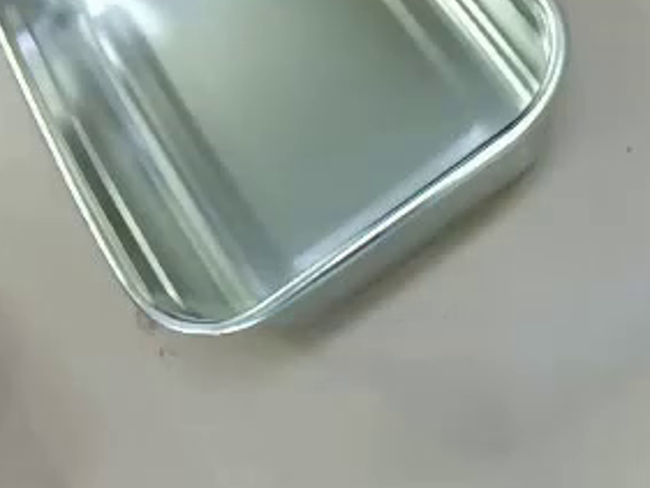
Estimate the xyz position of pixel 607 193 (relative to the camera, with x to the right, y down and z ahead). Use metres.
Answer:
(0.081, -0.016, 0.235)

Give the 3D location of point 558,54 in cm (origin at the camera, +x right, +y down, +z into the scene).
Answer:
(5.4, -4.6, 19.2)

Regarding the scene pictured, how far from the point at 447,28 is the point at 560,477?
0.460 ft

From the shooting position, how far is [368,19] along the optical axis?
0.864ft

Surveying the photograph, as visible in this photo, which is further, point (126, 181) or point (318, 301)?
point (126, 181)

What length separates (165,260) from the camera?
241mm

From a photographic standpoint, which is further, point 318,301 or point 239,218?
point 239,218

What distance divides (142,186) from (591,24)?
148 mm

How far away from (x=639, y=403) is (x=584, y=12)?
122 millimetres

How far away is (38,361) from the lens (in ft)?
0.924

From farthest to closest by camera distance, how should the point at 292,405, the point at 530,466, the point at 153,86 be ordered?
the point at 153,86
the point at 292,405
the point at 530,466

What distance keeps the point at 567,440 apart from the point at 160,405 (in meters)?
0.127

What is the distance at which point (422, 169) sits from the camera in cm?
24.8

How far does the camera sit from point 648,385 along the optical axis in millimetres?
219

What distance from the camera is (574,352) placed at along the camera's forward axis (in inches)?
8.97

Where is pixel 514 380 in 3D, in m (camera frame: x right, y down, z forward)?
(0.054, 0.038, 0.231)

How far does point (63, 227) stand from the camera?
28.9 cm

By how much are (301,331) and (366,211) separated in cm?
4.1

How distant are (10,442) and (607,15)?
24.5 cm

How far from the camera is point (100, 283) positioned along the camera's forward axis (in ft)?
0.917

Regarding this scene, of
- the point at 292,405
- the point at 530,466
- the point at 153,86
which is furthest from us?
the point at 153,86

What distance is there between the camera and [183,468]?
0.840 feet
